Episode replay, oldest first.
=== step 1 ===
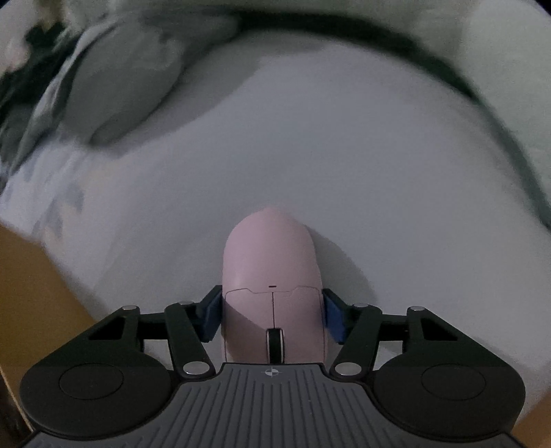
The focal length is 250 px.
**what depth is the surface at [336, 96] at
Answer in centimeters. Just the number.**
24.3

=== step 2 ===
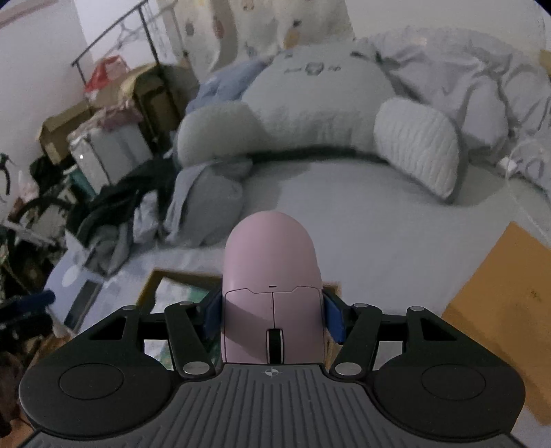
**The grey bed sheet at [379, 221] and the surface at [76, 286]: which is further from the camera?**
surface at [76, 286]

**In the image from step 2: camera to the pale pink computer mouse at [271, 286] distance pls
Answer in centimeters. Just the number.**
11.7

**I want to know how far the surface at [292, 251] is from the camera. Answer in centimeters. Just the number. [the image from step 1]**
13.0

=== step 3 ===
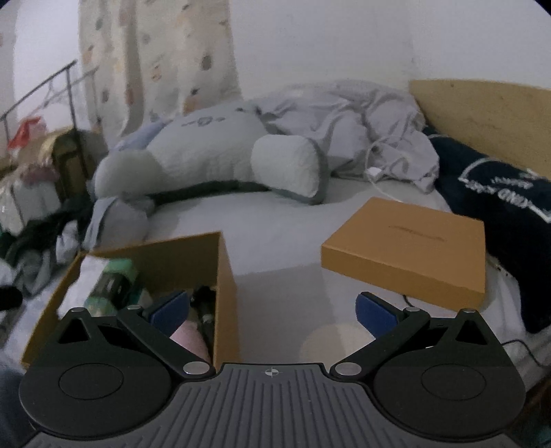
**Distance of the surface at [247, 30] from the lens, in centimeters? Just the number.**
112.5

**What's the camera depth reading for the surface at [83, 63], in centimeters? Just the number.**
111.2

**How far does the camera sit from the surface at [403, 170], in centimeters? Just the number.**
78.9

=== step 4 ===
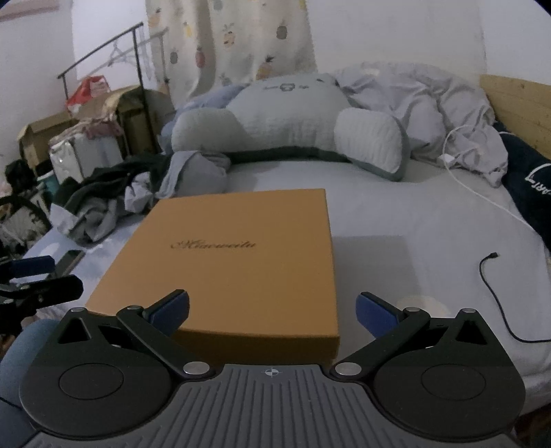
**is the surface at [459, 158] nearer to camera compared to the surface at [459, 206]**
nope

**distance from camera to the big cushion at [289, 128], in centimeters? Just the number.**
75.6

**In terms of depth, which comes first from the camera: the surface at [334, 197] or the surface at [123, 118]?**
surface at [334, 197]

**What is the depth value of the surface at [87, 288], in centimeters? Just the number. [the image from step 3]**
30.4

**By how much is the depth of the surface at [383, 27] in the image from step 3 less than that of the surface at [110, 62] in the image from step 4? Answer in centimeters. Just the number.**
25.6

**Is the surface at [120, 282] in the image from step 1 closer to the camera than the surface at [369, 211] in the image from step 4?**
yep

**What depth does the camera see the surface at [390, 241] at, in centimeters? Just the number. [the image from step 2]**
44.5

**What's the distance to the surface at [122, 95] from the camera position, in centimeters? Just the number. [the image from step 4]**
125.3

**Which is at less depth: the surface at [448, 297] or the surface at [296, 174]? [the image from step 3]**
surface at [448, 297]

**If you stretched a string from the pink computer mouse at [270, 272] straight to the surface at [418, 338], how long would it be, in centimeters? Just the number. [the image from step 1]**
7.3

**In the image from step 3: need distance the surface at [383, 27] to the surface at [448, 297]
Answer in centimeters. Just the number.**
153.0

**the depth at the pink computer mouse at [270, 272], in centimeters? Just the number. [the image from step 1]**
12.0

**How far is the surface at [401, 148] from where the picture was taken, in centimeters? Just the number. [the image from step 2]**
49.5

